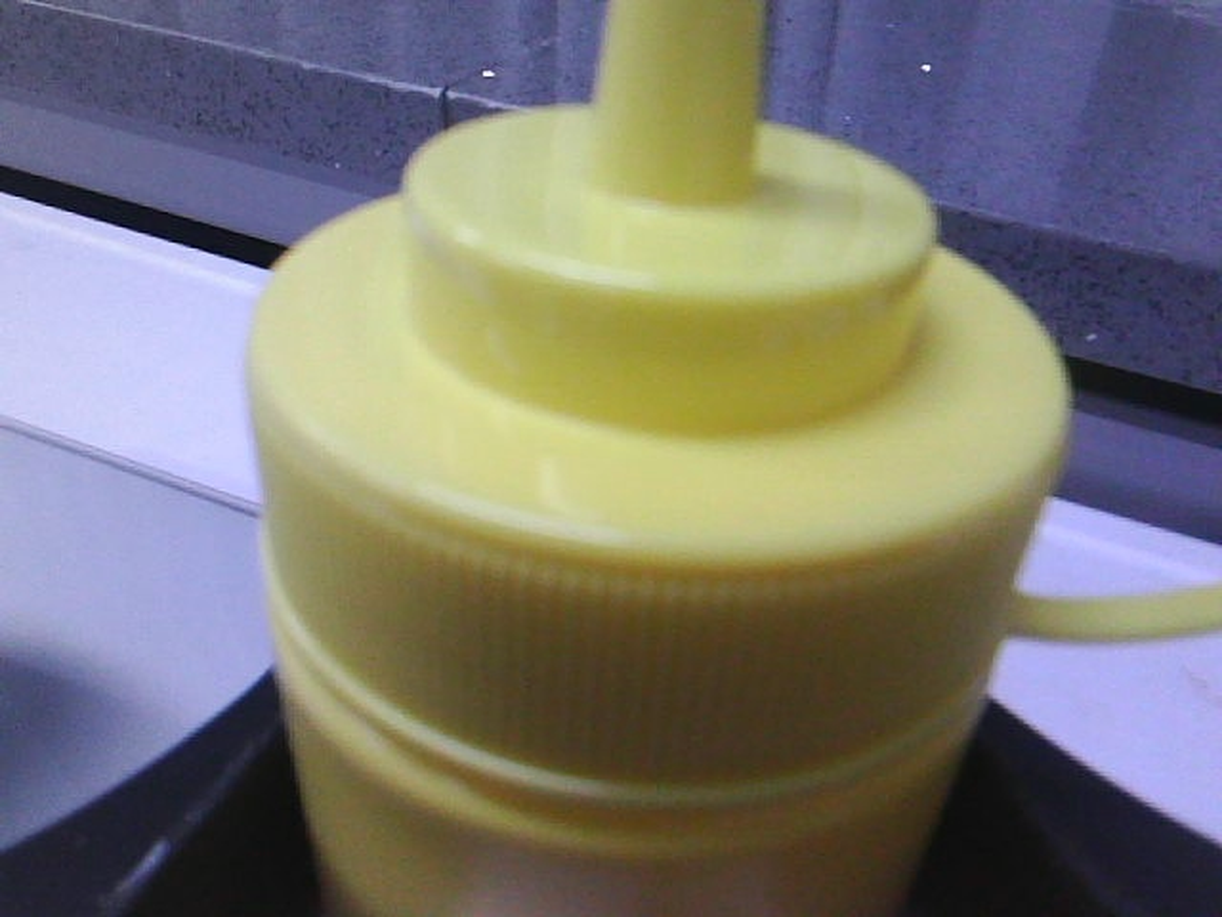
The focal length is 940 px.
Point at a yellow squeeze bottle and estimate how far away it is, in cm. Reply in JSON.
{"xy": [659, 457], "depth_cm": 5.6}
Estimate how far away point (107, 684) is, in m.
0.20
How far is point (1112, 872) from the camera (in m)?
0.06
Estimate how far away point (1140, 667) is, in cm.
27.3
